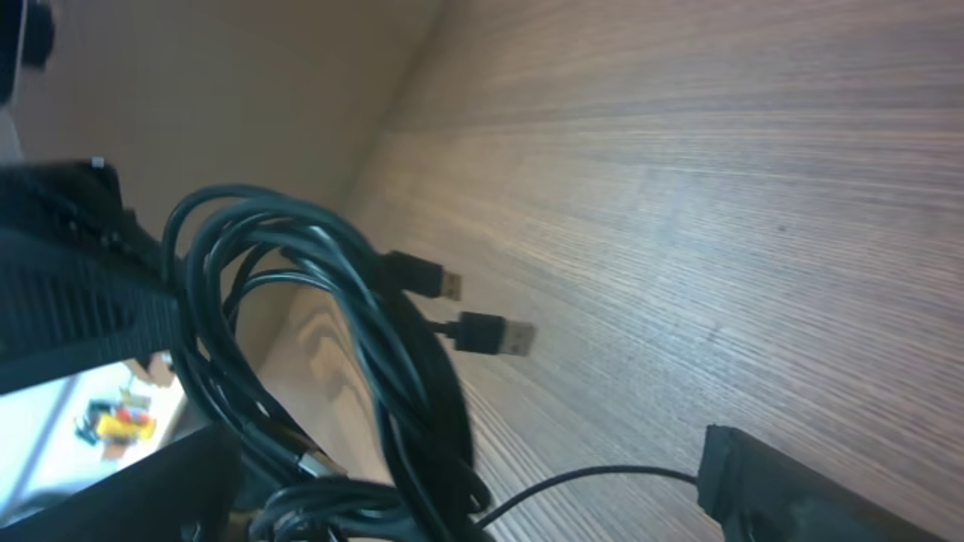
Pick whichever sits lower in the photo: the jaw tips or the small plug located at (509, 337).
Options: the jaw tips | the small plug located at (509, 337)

the jaw tips

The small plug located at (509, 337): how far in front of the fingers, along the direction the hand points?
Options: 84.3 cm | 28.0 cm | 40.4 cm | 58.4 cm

28.0 cm

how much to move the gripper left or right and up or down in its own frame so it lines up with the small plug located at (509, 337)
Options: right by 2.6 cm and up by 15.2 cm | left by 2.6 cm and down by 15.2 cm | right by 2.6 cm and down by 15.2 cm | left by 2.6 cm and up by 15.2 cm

right by 2.6 cm and down by 15.2 cm

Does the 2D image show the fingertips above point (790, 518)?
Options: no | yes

yes

